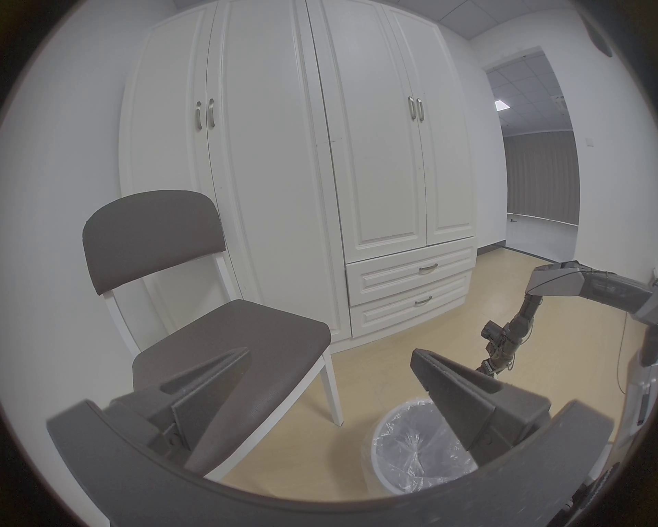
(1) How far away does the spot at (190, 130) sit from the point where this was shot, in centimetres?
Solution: The depth is 40.2 centimetres.
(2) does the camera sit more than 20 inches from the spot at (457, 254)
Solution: yep
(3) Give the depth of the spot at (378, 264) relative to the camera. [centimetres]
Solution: It's about 69.4 centimetres away.
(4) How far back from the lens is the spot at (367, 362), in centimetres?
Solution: Roughly 73.2 centimetres.
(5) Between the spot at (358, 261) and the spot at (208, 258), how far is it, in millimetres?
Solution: About 546 millimetres apart.
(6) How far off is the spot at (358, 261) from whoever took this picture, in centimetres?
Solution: Maybe 68.1 centimetres.
